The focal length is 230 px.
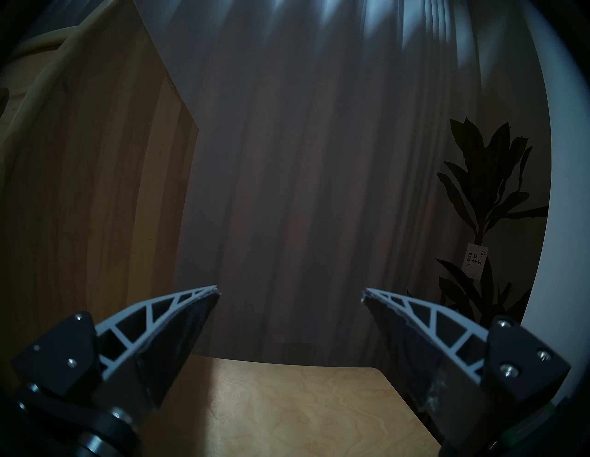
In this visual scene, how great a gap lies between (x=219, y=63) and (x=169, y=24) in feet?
1.081

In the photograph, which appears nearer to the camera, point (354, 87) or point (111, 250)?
point (111, 250)

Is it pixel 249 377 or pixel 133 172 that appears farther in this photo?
pixel 249 377

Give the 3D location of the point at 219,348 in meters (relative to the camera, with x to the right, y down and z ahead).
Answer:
(-0.322, 0.548, 0.951)

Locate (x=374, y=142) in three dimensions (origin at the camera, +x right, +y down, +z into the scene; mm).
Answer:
(368, -368, 961)

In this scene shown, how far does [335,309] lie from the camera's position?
986 millimetres

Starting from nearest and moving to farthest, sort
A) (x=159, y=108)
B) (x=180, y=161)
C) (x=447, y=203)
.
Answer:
(x=159, y=108), (x=180, y=161), (x=447, y=203)

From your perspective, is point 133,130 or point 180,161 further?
point 180,161

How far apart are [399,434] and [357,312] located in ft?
2.500

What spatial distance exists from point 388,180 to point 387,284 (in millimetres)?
483

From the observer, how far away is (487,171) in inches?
28.75

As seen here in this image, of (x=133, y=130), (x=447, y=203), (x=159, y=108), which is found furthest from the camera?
(x=447, y=203)

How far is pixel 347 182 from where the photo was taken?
3.155ft

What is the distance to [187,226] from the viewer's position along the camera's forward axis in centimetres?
89.9

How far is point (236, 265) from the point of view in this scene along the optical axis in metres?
0.933

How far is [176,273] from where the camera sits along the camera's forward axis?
0.906 metres

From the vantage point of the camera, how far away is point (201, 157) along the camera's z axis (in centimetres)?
89.2

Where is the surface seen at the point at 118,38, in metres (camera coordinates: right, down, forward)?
(-0.110, -0.119, 0.106)

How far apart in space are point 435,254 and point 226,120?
1.160m

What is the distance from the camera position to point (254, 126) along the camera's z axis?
2.996 ft

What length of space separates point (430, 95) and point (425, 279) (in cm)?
92.1

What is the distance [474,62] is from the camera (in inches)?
41.46

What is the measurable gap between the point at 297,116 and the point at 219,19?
0.601 m
